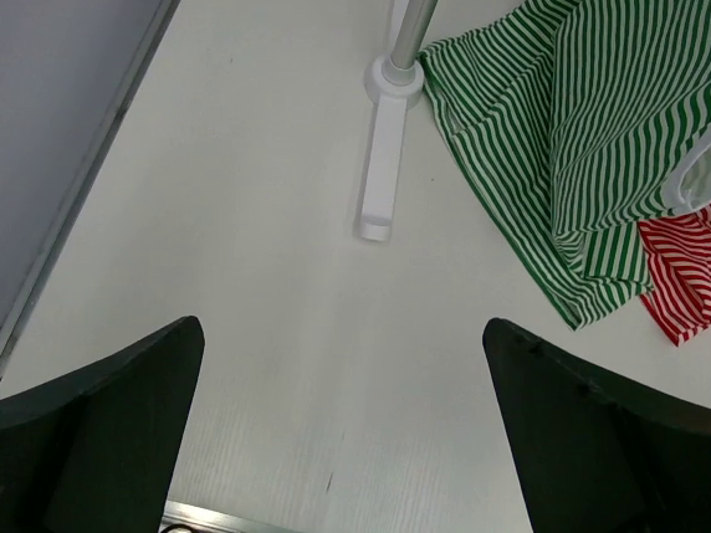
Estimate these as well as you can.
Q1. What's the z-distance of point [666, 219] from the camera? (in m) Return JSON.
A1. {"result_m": 0.498}

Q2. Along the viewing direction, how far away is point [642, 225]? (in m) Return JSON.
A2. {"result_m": 0.495}

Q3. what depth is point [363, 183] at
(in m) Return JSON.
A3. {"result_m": 0.479}

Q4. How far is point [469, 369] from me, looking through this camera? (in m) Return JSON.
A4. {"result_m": 0.436}

